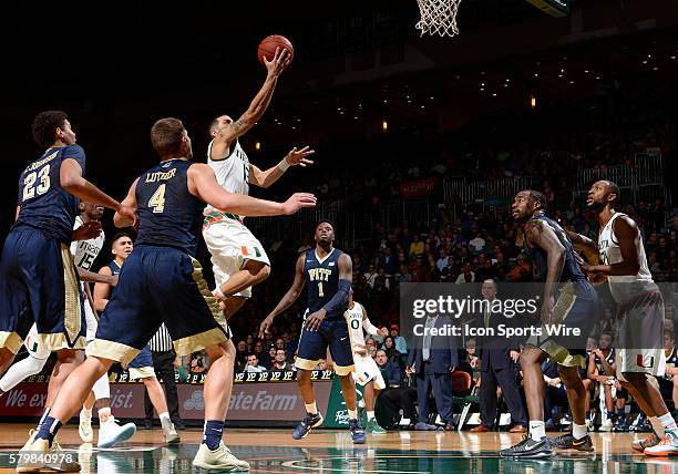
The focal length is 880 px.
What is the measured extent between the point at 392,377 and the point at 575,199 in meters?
8.17

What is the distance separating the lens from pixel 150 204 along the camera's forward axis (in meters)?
5.57

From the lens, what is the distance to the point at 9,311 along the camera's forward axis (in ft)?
20.4

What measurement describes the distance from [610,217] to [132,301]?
4.63m

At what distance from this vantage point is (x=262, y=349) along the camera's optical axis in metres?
18.5

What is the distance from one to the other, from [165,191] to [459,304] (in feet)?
37.3

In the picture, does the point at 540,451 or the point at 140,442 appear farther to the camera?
the point at 140,442

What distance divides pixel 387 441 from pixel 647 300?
3855 mm

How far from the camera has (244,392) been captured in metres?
15.9

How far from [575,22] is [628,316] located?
16037 millimetres

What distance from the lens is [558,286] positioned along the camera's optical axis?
25.4 feet

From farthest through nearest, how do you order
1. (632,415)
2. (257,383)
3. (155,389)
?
1. (257,383)
2. (632,415)
3. (155,389)

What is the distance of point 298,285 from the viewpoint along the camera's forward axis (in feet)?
34.2

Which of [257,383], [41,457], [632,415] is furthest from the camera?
[257,383]

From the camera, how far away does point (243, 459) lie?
699cm

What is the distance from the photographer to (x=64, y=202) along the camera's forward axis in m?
6.49

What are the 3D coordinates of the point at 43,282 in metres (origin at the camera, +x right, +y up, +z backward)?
(-2.08, -0.32, -6.21)

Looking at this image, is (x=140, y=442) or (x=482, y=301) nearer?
(x=140, y=442)

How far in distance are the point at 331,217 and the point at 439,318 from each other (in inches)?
437

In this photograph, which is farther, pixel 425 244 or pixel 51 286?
pixel 425 244

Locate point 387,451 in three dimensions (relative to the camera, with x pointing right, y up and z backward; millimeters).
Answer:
(451, -2006, -8250)

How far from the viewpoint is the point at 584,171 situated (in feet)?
71.5

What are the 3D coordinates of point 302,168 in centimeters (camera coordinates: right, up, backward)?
(-117, 221, -2864)
